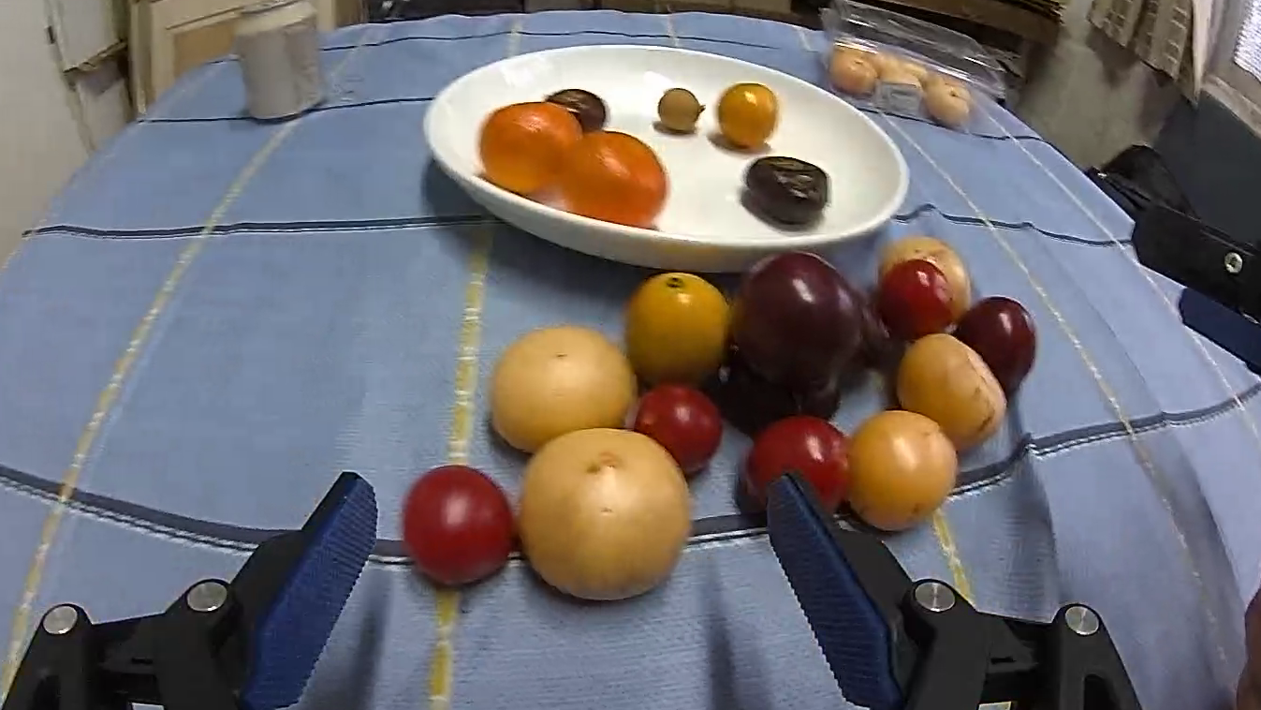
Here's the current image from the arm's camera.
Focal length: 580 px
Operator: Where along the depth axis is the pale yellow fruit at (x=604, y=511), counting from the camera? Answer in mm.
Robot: That's 128 millimeters.
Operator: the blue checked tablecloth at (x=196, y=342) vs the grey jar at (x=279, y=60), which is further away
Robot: The more distant is the grey jar.
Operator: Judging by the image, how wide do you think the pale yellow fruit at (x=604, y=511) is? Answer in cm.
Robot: 4.2 centimeters
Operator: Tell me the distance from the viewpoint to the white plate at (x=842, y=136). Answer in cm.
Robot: Roughly 31.3 centimeters.
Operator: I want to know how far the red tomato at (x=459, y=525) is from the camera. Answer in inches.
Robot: 5.3 inches, roughly.
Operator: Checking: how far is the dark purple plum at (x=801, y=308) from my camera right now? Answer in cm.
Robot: It's about 15.1 centimeters away.
